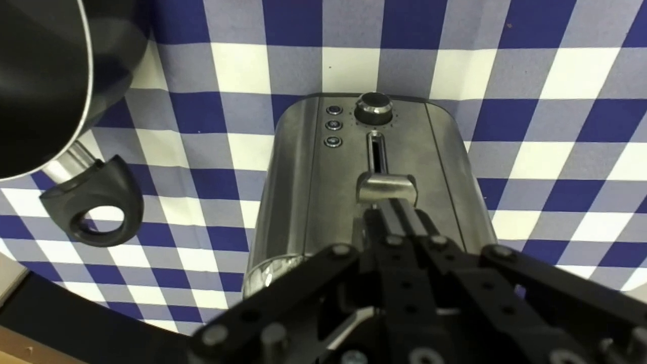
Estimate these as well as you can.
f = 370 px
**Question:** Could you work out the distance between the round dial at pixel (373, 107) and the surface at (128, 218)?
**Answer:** roughly 19.2 centimeters

